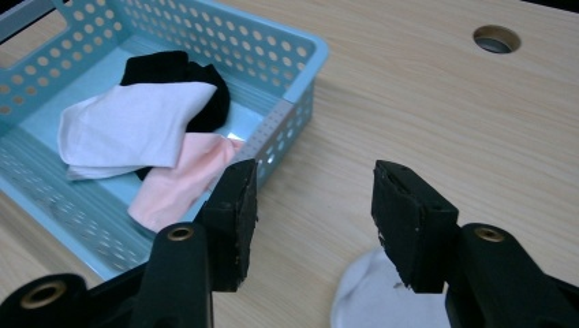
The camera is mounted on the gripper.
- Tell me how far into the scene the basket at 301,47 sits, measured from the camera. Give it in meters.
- It's roughly 0.237 meters from the lens.
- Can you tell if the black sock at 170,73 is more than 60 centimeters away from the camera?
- nope
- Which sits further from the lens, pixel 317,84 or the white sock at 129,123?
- I think pixel 317,84.
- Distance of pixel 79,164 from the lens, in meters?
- Estimated at 0.267 meters.
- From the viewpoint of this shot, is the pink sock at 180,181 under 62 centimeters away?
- yep
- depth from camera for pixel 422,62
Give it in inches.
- About 12.7 inches from the camera.
